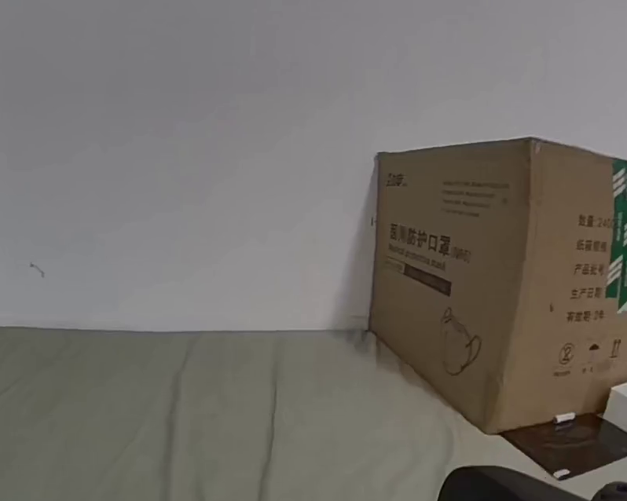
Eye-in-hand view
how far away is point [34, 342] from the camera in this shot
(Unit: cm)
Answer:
91.8 centimetres
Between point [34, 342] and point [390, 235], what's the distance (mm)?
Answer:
947 millimetres
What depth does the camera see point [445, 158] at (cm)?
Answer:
91.9 centimetres
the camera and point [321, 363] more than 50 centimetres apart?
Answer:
Yes
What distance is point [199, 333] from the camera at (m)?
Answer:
1.119 metres
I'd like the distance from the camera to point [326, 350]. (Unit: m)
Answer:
1.073 metres
